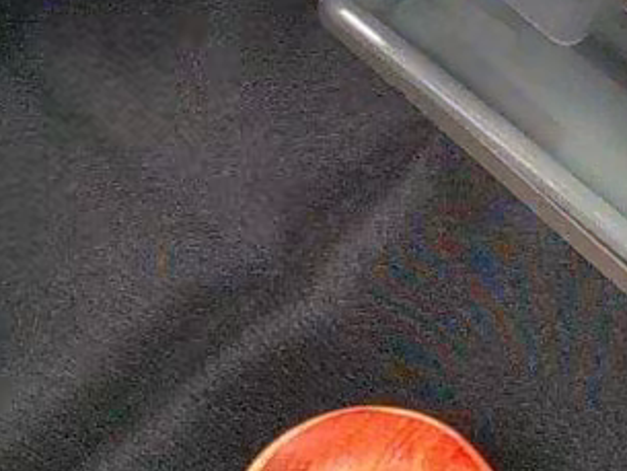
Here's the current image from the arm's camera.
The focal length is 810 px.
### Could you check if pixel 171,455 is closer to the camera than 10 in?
Yes

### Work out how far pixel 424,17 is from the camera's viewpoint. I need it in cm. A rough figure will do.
That's 23 cm.

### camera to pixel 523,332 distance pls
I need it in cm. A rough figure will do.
Maybe 21 cm.

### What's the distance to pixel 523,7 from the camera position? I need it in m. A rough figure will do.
Depth: 0.19 m.

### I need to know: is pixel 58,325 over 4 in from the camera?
Yes

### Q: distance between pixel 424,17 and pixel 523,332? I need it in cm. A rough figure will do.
My estimate is 9 cm.

